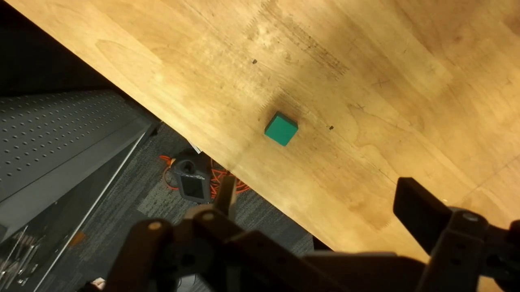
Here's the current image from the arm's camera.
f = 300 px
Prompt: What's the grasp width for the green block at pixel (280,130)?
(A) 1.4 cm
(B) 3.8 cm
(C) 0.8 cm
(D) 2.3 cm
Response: B

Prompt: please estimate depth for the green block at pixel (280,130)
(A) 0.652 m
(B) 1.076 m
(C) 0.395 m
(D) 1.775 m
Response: C

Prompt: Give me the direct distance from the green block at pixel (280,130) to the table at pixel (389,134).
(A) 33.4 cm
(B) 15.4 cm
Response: B

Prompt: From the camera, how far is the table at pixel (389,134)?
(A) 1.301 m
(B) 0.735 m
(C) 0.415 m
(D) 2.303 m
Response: C

